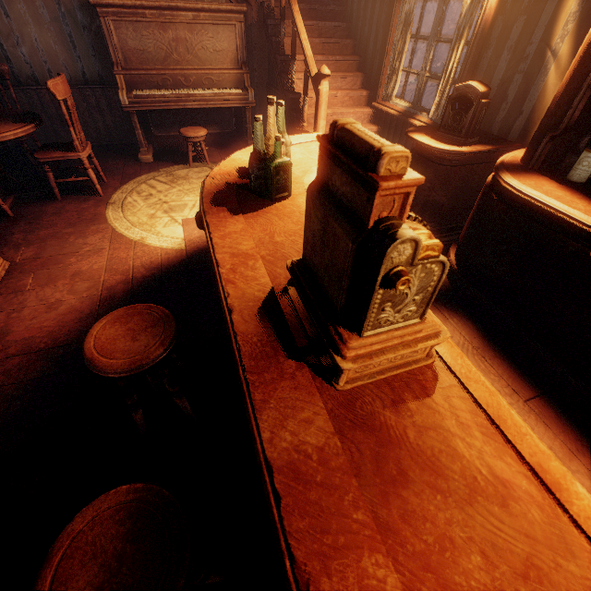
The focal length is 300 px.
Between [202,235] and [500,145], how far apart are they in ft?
9.83

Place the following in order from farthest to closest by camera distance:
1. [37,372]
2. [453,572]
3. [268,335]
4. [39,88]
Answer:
[39,88] → [37,372] → [268,335] → [453,572]

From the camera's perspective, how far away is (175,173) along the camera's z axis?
14.3 feet

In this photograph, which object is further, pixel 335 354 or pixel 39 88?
pixel 39 88

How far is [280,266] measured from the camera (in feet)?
4.30

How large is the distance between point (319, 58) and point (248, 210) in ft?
14.0

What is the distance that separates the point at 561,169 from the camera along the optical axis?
7.07ft

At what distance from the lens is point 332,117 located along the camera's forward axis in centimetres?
442

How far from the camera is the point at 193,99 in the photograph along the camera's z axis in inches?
174

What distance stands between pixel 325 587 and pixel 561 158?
329cm

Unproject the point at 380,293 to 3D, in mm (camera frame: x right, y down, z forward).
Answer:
(212, -6, 733)

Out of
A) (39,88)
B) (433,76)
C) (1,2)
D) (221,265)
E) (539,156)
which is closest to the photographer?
(221,265)

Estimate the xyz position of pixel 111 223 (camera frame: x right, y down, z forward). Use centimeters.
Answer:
(-205, -80, 329)

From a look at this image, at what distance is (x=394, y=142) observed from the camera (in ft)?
14.2

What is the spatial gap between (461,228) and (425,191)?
69 centimetres

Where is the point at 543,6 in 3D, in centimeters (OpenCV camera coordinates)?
(200, -234, 239)

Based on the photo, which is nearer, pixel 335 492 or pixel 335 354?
pixel 335 492

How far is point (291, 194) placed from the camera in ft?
5.82

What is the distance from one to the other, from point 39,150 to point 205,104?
2.27 m

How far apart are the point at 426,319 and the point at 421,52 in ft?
94.7

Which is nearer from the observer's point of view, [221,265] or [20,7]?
[221,265]

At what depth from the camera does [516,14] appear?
257 cm

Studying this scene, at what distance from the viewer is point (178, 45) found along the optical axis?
4277 millimetres
